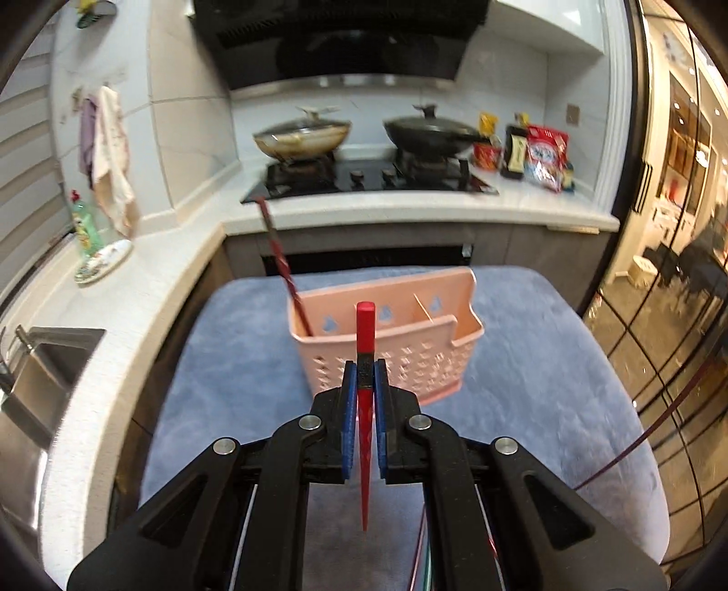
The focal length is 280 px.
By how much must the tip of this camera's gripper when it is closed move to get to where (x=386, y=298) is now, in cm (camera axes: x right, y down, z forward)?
(2.2, -3.2, 15.1)

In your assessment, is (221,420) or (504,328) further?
(504,328)

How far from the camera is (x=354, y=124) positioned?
3.303 feet

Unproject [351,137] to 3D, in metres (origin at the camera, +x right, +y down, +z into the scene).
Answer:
(-0.055, -0.660, 1.045)

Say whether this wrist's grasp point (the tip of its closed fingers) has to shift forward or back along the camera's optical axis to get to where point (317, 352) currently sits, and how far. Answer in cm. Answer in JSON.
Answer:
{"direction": "forward", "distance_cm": 9.0}

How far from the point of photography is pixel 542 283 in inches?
19.96

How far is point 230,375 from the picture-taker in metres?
0.345

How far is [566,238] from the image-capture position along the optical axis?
2.450 feet

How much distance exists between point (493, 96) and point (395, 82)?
1.546 ft

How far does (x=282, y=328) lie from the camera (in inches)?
16.48

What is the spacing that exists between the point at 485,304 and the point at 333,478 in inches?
17.74

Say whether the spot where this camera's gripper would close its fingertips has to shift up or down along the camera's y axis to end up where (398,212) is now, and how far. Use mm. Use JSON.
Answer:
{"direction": "up", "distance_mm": 235}

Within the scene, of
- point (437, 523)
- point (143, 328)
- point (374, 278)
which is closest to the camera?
point (437, 523)

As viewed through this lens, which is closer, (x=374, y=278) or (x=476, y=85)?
(x=374, y=278)

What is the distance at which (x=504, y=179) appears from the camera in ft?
2.986

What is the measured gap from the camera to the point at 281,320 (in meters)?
0.432

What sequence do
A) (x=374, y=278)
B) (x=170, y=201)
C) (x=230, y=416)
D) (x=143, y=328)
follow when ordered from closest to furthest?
(x=230, y=416) → (x=143, y=328) → (x=374, y=278) → (x=170, y=201)

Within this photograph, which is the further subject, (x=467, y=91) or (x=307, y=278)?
(x=467, y=91)

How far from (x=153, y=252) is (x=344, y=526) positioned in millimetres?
668

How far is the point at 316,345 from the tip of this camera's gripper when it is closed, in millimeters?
93

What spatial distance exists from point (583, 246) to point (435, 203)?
0.618m

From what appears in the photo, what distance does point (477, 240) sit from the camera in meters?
0.740

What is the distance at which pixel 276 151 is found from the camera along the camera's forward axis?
0.717 m

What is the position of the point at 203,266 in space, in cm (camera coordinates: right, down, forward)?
(-34.8, -6.2, 53.1)

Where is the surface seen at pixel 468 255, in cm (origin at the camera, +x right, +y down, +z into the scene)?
(30.2, -11.5, 77.5)

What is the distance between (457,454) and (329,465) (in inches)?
1.39

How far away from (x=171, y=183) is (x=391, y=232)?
609mm
